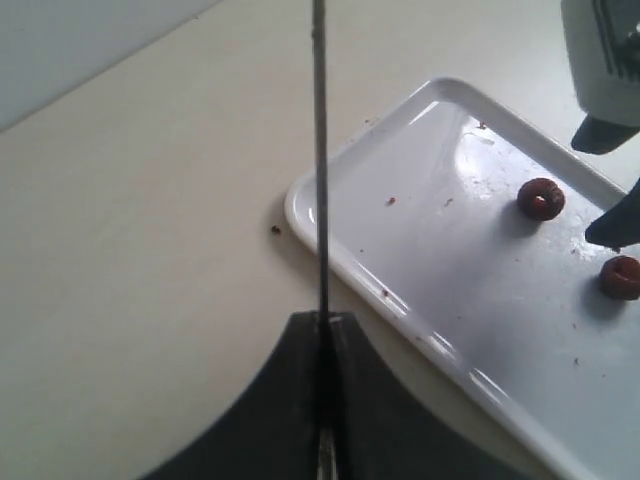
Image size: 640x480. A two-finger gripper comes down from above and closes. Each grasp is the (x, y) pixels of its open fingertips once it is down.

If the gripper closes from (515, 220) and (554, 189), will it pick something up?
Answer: Yes

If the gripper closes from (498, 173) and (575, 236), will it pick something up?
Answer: Yes

